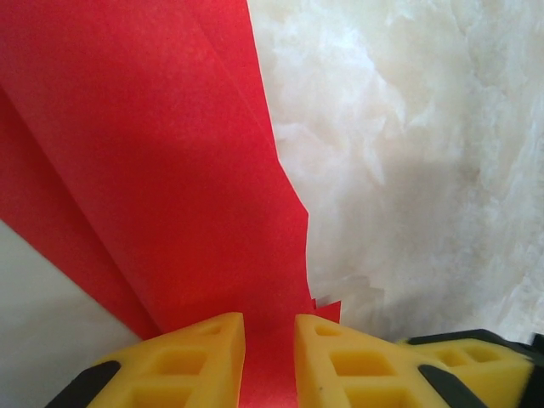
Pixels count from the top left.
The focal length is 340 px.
**Find the distance between the paper at 170,170 and point 250,129. Answer in a sentence.**
My estimate is 0.9 in.

**Camera-to-paper at 170,170 range? Answer in a sentence.**
It's roughly 3.0 in from the lens.

**Need the closer of point 96,91 and point 524,314 to the camera. Tell me briefly.**
Point 96,91, by the look of it.

**Say the depth of point 36,229. Answer in a sentence.**
I'd estimate 2.5 in.

**What's the distance to point 182,268 from the camera position? Answer in a sentence.**
It's roughly 3.2 in from the lens.

**What's the camera depth reading for point 250,129? Tell me briefly.**
Looks like 3.4 in.

**Judge whether point 101,182 lies more than 6 in away from the camera.**
No.

